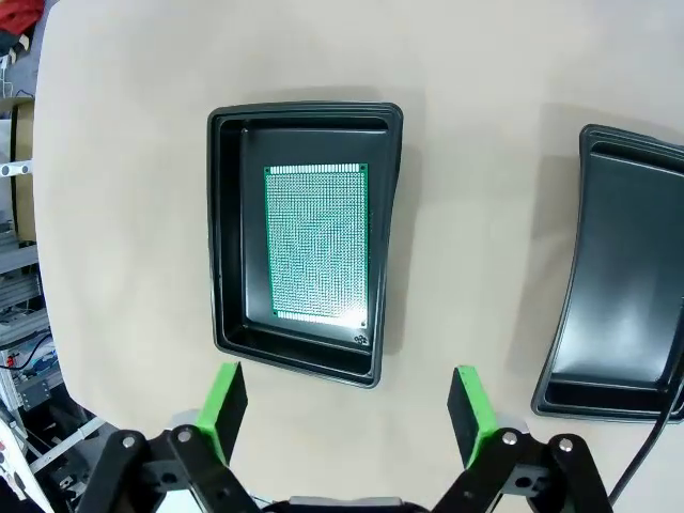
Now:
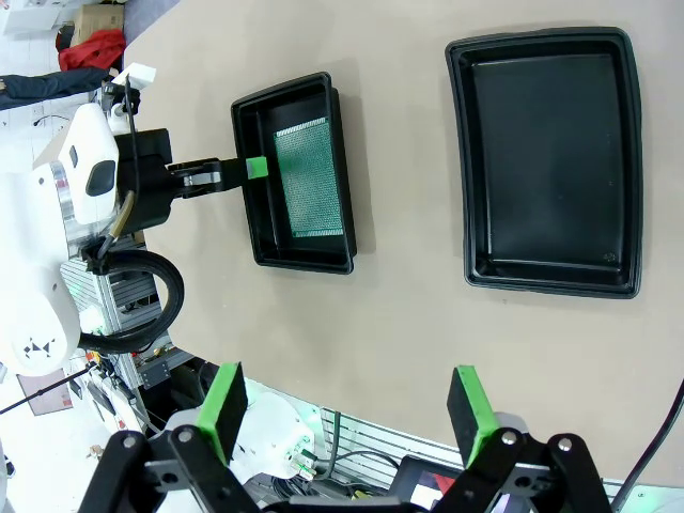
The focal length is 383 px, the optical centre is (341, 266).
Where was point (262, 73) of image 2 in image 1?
[262, 74]
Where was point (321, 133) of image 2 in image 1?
[352, 184]
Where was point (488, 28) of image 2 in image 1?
[609, 112]
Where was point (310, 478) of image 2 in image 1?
out of view
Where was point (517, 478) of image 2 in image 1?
on the gripper
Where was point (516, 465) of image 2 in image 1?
on the gripper
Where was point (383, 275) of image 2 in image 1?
[405, 381]
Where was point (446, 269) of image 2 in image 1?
[491, 382]
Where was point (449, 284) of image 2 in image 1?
[491, 398]
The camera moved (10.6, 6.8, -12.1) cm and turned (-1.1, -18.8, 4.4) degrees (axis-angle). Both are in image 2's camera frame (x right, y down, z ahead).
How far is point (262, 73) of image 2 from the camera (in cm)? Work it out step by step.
Match in image 1: (262, 74)
Lens distortion: too large to triangulate
Depth: about 38.9 cm
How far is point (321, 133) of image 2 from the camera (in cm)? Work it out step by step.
Match in image 1: (352, 184)
Lens distortion: small
Corrected for the turn = (352, 184) rotated by (1.1, 18.8, -4.4) degrees = (477, 165)
Shift in x = 477 - 321 = 156 px
Pixels from centre = 477 - 341 = 136 px
Depth = (focal length * move right - pixels from centre * move ahead) / shift = (383 * 10.6 - 136 * (-12.1)) / 156 = (4059.8 - (-1645.6)) / 156 = 5705.4 / 156 = 36.6 cm
